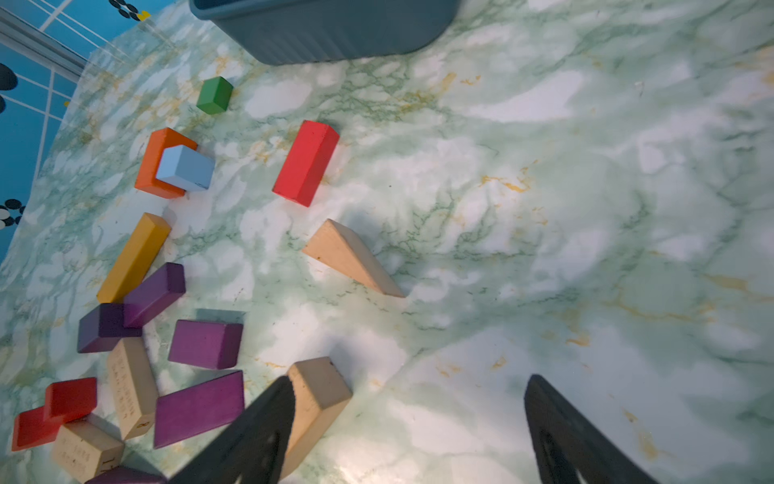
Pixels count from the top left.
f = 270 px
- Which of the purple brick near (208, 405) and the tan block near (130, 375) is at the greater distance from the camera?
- The tan block
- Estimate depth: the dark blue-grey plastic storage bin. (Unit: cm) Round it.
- Approx. 21 cm
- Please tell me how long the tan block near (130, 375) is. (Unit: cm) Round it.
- Approx. 8 cm
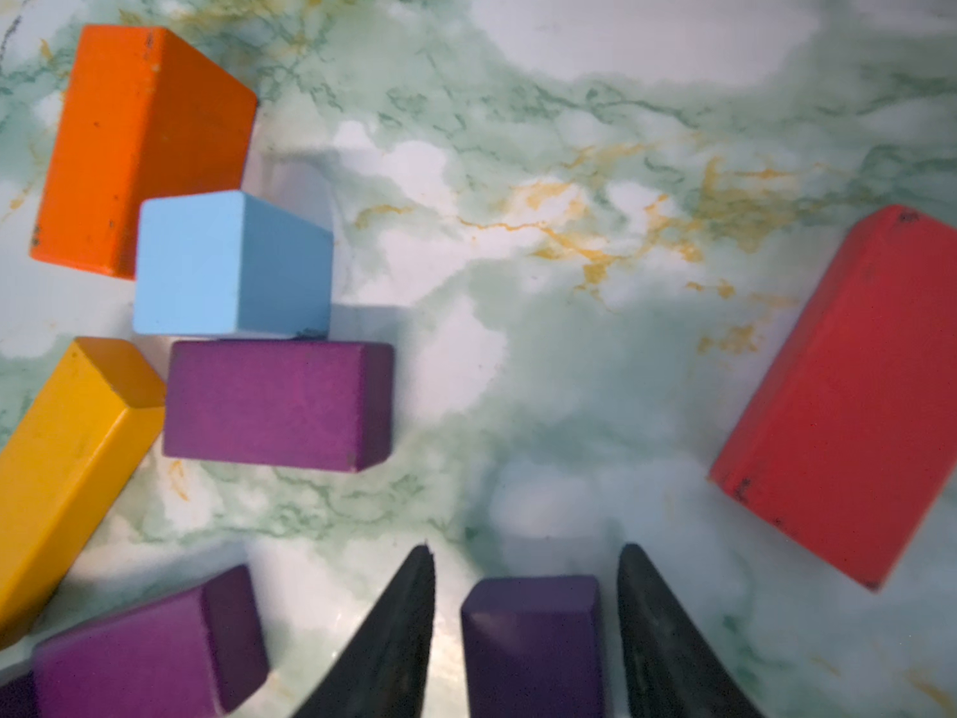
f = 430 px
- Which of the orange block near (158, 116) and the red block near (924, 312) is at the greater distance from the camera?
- The orange block
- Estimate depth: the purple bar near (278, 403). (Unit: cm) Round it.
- Approx. 11 cm
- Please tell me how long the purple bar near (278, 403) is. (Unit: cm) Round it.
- Approx. 6 cm
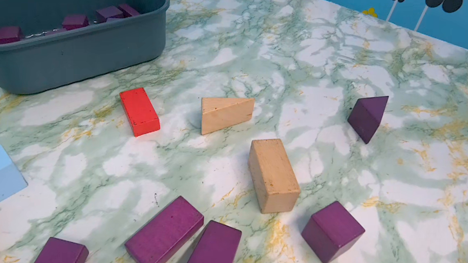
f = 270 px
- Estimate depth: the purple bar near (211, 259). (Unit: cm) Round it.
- Approx. 20 cm
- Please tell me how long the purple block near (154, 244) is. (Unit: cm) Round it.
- Approx. 6 cm
